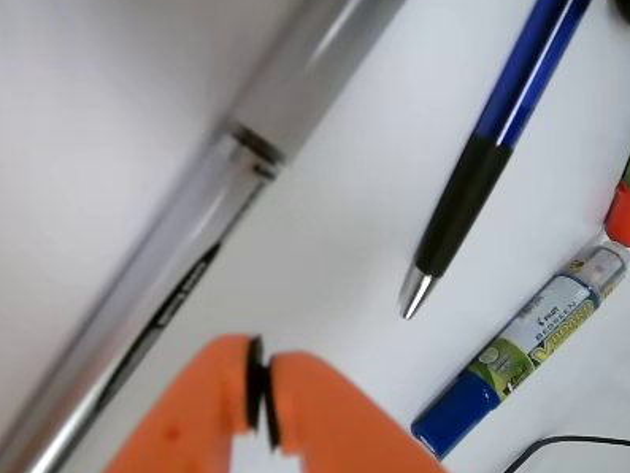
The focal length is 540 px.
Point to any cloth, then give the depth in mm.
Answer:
not found
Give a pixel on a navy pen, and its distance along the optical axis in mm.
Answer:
(518, 96), 127 mm
